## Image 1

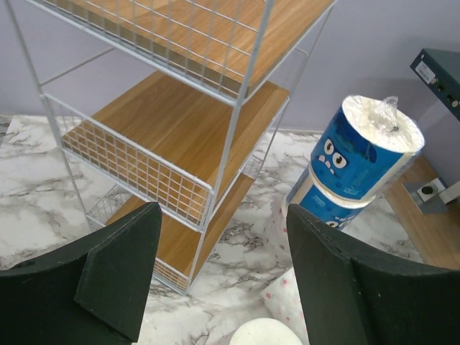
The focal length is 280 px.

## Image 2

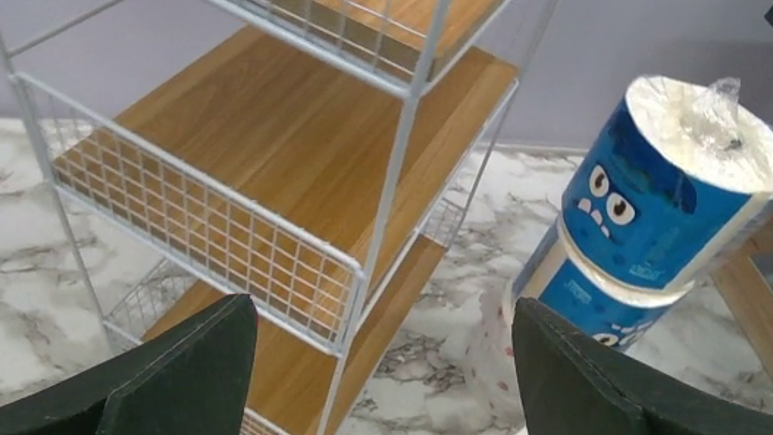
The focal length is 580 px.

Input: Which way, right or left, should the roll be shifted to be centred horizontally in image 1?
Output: Left.
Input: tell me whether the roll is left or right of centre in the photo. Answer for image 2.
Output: Right.
